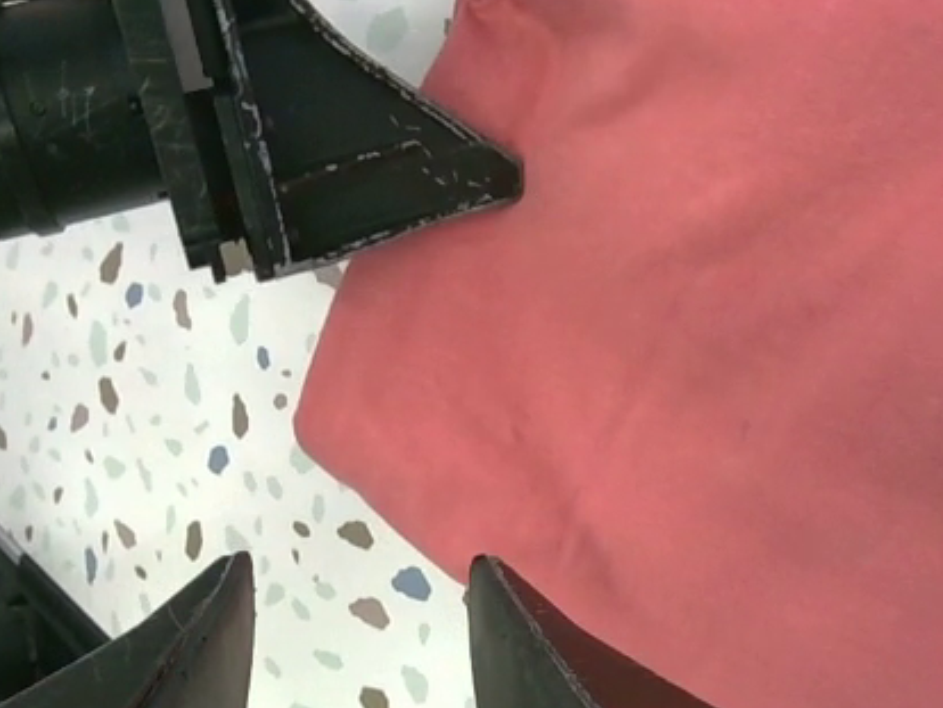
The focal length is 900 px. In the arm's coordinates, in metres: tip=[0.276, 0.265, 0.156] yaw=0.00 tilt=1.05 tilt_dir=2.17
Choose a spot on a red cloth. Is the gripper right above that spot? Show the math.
Red cloth: pixel (741, 385)
Spot straight below the gripper: (685, 512)
Gap right in the image ≈ 0.013 m
Gap up in the image ≈ 0.034 m
Image right, in the arm's axes = (cos(yaw), sin(yaw)) = (cos(0.00), sin(0.00)) = (1.000, 0.000)
Image up, in the arm's axes = (-sin(yaw), cos(yaw)) = (0.000, 1.000)
Move = gap right · image right + gap up · image up = 0.013 · (1.000, 0.000) + 0.034 · (0.000, 1.000) = (0.013, 0.034) m
New position = tip + move = (0.276, 0.265) + (0.013, 0.034) = (0.289, 0.299) m
Distance to move = √(0.013² + 0.034²) = 0.036 m
Lined up (within 0.02 m)? 0.036 ≥ 0.02, so no
